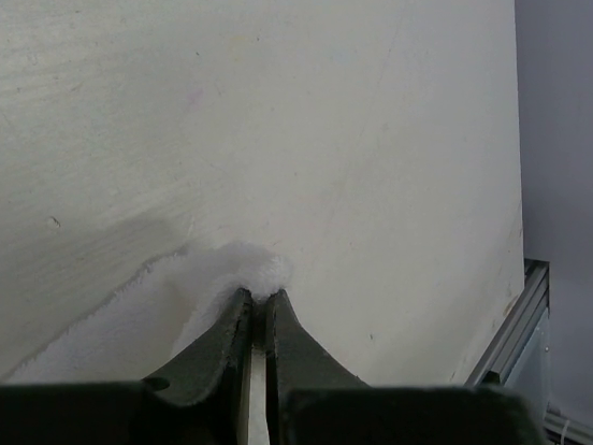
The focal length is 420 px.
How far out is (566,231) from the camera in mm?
548

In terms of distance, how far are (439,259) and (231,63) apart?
0.830 ft

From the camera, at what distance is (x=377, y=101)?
27.1 centimetres

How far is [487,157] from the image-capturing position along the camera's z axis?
1.338 ft

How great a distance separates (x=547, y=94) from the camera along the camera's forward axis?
481 millimetres

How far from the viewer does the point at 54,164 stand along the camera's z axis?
0.143m

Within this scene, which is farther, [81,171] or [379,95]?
[379,95]

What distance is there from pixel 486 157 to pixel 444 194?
0.291 feet

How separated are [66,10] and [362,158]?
0.586 feet

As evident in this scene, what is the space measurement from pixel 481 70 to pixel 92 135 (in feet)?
1.132

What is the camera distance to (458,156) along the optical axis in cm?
36.3

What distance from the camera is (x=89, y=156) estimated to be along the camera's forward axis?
15.0 cm

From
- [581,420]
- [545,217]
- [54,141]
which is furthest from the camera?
[581,420]

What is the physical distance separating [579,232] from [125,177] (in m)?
0.570

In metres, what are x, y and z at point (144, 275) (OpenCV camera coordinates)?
(-0.063, 0.022, 0.171)

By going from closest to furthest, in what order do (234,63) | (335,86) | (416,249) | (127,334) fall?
(127,334) < (234,63) < (335,86) < (416,249)

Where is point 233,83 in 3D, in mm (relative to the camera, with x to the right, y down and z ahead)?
(-29, -64, 191)

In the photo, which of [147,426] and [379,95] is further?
[379,95]

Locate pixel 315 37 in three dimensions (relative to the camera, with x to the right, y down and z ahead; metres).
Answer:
(0.010, -0.099, 0.224)

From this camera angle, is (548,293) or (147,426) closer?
(147,426)

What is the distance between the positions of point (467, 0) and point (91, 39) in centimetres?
31.0

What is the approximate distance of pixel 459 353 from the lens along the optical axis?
421mm

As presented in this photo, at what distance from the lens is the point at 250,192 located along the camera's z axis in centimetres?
20.6
